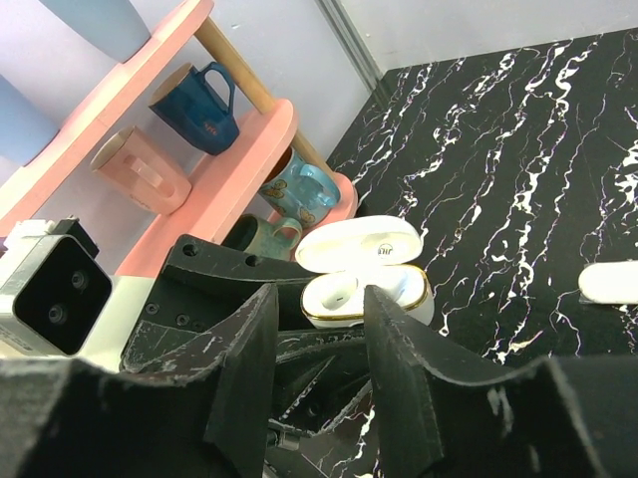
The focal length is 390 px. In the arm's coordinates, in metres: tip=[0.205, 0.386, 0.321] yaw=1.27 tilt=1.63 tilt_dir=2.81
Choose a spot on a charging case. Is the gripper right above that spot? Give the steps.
Charging case: at (357, 253)
Going straight down, the gripper lands at: (334, 308)
Error right in the image ≈ 0.013 m
Error up in the image ≈ 0.021 m
Image right, in the arm's axes = (cos(yaw), sin(yaw)) = (cos(1.27), sin(1.27)) = (0.296, 0.955)
Image up, in the arm's axes = (-sin(yaw), cos(yaw)) = (-0.955, 0.296)
Move = error right × image right + error up × image up = 0.013 × (0.296, 0.955) + 0.021 × (-0.955, 0.296) = (-0.016, 0.019) m
New position = tip + move = (0.205, 0.386) + (-0.016, 0.019) = (0.189, 0.405) m
Length of the move = √((-0.016)² + 0.019²) = 0.025 m
Lined up (within 0.02 m)? 0.025 ≥ 0.02, so no
